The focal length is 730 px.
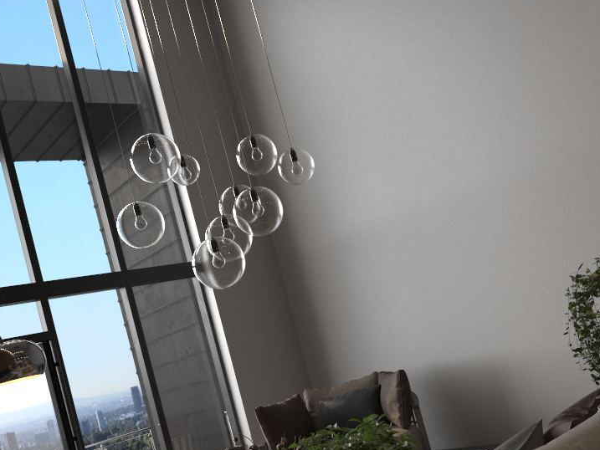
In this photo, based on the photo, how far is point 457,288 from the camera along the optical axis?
6.55 metres

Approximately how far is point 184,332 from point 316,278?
1.54 meters

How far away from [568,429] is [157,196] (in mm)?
6463

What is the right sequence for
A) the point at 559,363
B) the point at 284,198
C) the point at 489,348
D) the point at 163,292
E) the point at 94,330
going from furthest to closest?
the point at 284,198 > the point at 163,292 > the point at 94,330 > the point at 489,348 > the point at 559,363

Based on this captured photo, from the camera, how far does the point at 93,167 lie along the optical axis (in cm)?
765

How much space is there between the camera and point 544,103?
19.0 feet

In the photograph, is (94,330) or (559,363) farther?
(94,330)

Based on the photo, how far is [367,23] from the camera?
281 inches

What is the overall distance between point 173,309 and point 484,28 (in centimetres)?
412

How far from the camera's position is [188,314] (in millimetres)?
7874

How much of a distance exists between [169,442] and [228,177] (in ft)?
9.85

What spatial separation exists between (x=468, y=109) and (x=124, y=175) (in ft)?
12.1

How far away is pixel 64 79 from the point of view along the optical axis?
25.8 ft

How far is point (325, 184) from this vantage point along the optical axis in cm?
778

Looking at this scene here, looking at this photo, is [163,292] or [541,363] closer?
[541,363]

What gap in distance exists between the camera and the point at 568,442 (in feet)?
6.31

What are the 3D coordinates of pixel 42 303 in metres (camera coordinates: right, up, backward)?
(-2.38, -0.73, -6.86)

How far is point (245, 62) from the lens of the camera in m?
8.62

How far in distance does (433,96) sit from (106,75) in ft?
11.9

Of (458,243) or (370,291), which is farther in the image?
(370,291)

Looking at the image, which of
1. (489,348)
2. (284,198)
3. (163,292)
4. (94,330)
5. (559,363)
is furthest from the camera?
(284,198)

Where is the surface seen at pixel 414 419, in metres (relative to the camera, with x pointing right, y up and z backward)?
(1.05, -1.78, -6.53)

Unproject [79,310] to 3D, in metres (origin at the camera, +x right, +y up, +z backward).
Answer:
(-2.13, -0.84, -7.16)
